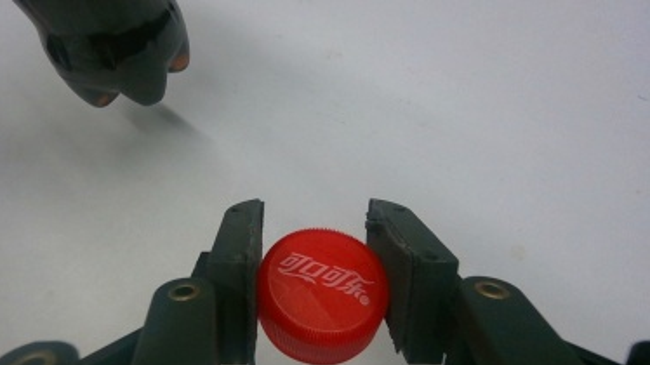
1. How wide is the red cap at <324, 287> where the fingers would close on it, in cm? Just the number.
2.8
